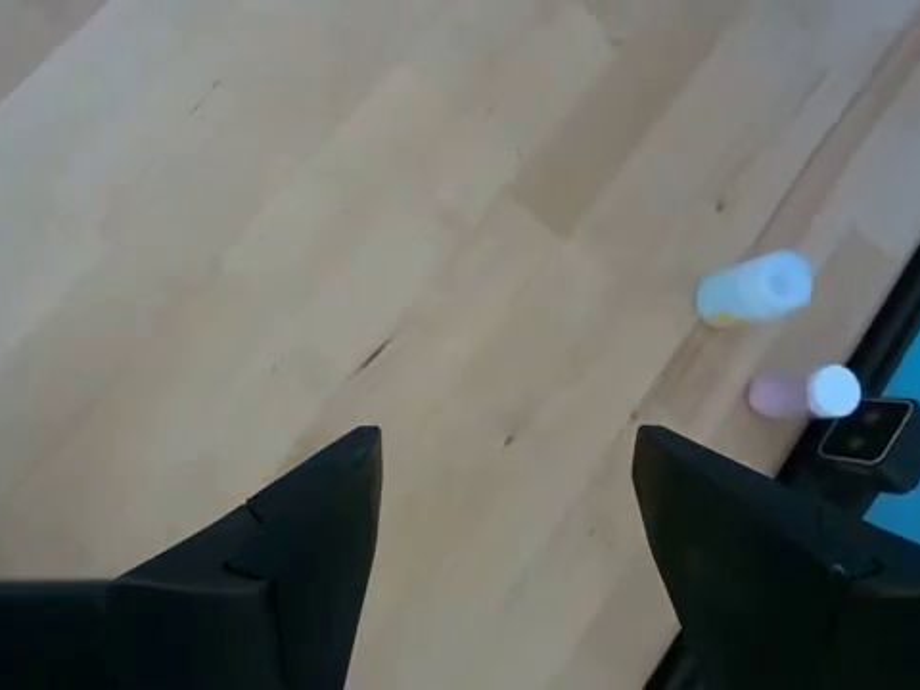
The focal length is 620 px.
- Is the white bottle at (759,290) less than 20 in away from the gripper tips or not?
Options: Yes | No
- Yes
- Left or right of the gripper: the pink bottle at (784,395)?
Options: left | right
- right
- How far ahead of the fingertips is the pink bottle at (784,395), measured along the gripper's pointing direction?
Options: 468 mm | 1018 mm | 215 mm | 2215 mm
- 215 mm
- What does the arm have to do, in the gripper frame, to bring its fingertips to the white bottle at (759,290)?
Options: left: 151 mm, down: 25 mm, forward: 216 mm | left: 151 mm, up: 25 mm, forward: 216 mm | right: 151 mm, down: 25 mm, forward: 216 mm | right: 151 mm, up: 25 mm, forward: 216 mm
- right: 151 mm, down: 25 mm, forward: 216 mm
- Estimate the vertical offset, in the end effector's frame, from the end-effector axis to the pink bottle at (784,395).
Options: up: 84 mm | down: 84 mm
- down: 84 mm
